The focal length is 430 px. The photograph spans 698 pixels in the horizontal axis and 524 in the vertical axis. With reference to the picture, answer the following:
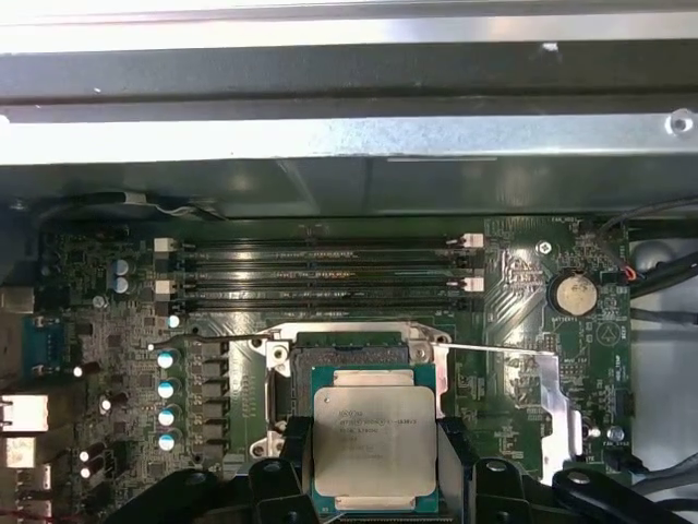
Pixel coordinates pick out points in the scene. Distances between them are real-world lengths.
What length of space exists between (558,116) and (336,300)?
0.158 m

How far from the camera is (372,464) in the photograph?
152 millimetres

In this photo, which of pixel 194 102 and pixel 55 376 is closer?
pixel 194 102

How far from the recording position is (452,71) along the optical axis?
70 mm

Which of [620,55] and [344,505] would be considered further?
[344,505]

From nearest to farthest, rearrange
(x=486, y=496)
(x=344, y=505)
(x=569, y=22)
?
1. (x=569, y=22)
2. (x=486, y=496)
3. (x=344, y=505)

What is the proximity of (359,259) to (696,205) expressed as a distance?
0.539ft

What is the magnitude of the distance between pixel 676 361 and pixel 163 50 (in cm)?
27.7

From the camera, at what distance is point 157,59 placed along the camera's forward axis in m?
0.071

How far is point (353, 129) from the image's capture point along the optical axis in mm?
72

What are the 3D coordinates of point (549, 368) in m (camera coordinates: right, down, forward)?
(0.082, 0.041, 0.174)

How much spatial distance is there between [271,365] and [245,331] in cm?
2.2

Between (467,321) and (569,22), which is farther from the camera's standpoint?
(467,321)

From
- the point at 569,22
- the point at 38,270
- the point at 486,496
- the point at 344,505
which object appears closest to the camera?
the point at 569,22

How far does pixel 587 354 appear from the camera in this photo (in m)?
0.218

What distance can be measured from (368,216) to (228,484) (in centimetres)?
14.3

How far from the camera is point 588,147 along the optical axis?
0.072m

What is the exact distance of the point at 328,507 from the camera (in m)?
0.153

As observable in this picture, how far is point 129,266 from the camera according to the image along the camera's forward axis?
8.68 inches

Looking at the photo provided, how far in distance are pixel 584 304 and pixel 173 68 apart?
21.0 centimetres

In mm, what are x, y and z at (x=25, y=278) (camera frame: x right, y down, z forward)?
(-155, 6, 207)

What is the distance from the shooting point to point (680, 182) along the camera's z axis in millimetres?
147

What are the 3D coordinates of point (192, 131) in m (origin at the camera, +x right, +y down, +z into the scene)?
(-0.026, -0.023, 0.072)
